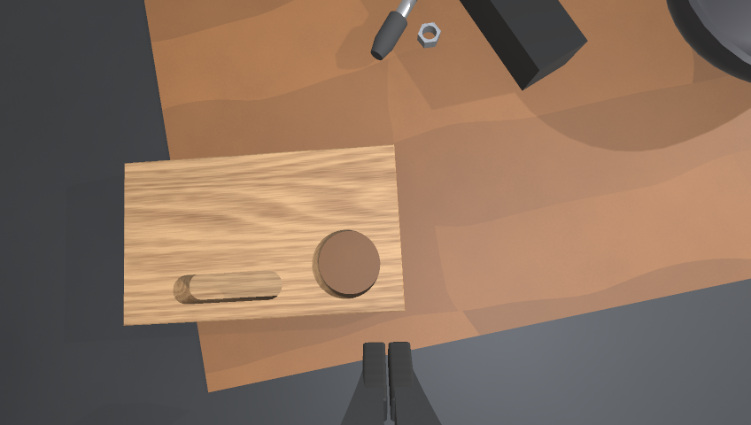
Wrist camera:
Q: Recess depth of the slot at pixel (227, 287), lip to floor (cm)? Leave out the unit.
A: 1.2
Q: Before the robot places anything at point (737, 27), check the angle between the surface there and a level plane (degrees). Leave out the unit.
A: 0
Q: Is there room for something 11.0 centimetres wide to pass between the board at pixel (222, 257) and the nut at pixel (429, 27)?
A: Nope
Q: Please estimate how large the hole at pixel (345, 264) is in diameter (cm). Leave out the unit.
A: 3.0
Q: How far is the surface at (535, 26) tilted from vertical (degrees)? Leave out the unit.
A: 90
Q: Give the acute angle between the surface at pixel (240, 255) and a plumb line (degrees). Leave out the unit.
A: 90
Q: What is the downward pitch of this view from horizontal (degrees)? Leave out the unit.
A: 84
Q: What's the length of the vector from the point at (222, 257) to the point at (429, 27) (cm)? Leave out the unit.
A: 14.5
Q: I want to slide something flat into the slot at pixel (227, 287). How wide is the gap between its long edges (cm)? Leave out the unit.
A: 1.3
